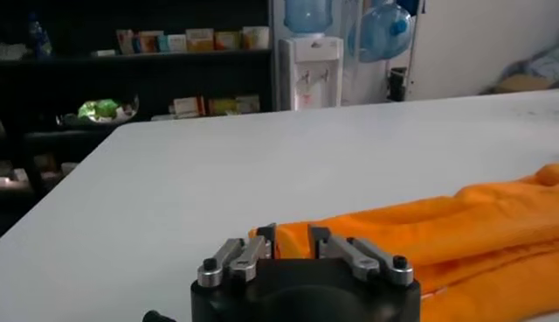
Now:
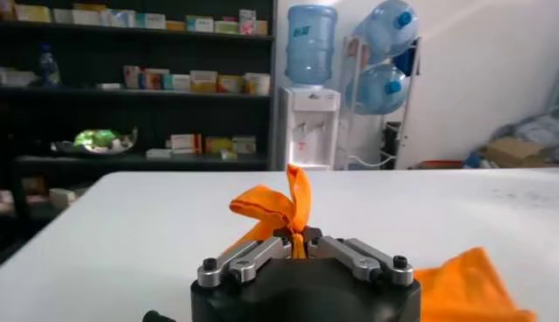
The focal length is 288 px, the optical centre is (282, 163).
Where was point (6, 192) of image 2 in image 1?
[19, 170]
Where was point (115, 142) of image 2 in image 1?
[119, 110]
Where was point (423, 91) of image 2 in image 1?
[428, 32]
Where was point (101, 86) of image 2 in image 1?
[96, 53]
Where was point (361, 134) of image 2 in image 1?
[365, 84]
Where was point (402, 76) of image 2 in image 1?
[407, 16]
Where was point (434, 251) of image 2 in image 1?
[458, 162]
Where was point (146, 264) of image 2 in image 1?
[176, 192]
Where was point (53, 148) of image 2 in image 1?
[58, 122]
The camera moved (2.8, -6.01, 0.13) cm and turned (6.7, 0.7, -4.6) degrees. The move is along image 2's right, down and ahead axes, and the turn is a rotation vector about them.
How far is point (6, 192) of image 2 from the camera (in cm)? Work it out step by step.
Same point in image 1: (19, 170)
Lens distortion: small
With the camera's turn undone = (19, 170) rotated by (-6.7, -0.7, 4.6) degrees = (10, 182)
Shift in y = 182 - 192 = -10 px
Pixels from centre = 182 - 163 = 19 px
Depth = (focal length × move down - pixels from centre × move ahead) / shift = (288 × (-6.01) - 19 × 0.13) / (-10) = (-1730.88 - 2.47) / (-10) = -1733.35 / (-10) = 173.3 cm
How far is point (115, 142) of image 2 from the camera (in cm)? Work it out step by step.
Same point in image 1: (119, 110)
Lens distortion: small
With the camera's turn undone = (119, 110) rotated by (-6.7, -0.7, 4.6) degrees = (121, 131)
Shift in y = 131 - 142 = -11 px
Pixels from centre = 131 - 163 = -32 px
Depth = (focal length × move down - pixels from centre × move ahead) / shift = (288 × (-6.01) - (-32) × 0.13) / (-11) = (-1730.88 - (-4.16)) / (-11) = -1726.72 / (-11) = 157.0 cm
